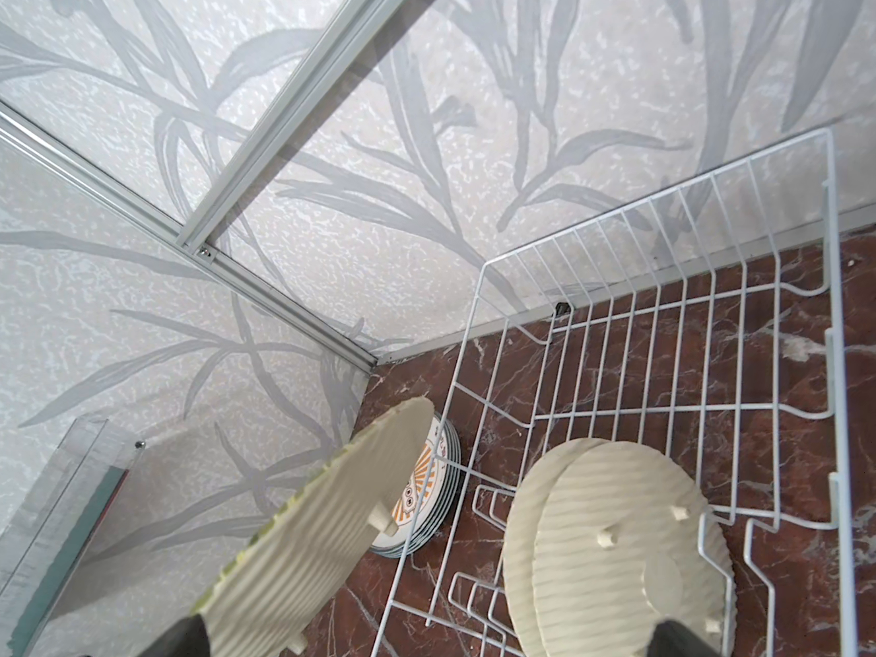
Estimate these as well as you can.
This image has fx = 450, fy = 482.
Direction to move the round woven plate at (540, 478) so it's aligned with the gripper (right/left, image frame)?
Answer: left
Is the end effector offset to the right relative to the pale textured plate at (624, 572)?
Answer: no
